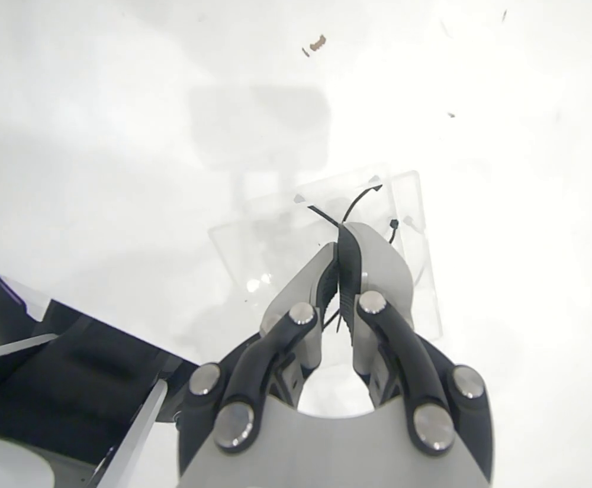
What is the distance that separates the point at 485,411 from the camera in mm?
57

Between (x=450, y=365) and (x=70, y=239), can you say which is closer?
(x=450, y=365)

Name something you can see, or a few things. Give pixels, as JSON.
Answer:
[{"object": "thin black zip tie", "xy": [377, 187]}, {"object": "clear plastic plate", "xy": [425, 293]}]

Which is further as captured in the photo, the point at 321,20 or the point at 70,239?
the point at 70,239

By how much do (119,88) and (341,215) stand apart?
0.12 metres

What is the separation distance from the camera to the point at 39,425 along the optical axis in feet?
1.44

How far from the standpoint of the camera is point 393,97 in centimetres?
12.6

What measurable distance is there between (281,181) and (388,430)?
121mm

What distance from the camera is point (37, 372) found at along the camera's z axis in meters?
0.46

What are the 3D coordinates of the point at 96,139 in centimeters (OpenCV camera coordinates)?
(-9.6, -5.2, 14.8)

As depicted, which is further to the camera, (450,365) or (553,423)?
(553,423)

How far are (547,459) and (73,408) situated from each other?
61.3cm

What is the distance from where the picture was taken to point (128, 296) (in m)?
0.18

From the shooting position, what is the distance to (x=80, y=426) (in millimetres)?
459

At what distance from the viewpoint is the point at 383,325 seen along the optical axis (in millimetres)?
76

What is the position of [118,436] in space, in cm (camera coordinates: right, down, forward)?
(-26.8, 30.0, 47.3)

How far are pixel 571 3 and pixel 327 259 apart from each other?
0.561 ft

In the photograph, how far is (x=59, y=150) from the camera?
152 millimetres
